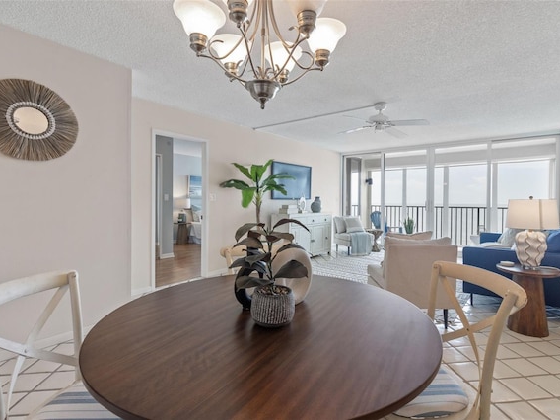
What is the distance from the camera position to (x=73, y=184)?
254cm

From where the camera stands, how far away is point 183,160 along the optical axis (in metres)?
8.71

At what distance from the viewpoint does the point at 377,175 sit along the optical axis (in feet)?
26.0

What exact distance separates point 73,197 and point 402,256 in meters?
2.86

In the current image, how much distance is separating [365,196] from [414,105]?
483cm

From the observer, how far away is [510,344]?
2.39m

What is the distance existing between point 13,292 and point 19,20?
2.04 metres

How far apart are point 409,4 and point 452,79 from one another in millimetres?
1404

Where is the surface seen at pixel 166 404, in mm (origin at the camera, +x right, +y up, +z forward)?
(-246, -423, 660)

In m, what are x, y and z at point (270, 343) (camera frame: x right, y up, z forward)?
(-0.03, -0.42, 0.95)

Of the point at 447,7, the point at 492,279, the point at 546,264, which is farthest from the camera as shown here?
the point at 546,264

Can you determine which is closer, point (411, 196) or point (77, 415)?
point (77, 415)

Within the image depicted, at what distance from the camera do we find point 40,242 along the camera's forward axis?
2.37 m

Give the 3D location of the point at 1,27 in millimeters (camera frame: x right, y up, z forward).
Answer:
(-1961, 1291, 2177)

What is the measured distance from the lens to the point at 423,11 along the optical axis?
186cm

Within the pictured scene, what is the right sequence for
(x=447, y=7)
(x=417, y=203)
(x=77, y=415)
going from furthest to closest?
1. (x=417, y=203)
2. (x=447, y=7)
3. (x=77, y=415)

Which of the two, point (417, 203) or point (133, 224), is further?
point (417, 203)

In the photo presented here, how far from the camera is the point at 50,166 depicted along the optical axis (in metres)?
2.42

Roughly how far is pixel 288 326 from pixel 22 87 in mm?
2594

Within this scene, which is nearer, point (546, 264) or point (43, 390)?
point (43, 390)

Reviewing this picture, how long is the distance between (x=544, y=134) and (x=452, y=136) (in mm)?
1424

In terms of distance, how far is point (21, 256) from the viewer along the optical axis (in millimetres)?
2283

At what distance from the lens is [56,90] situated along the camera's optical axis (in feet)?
7.98
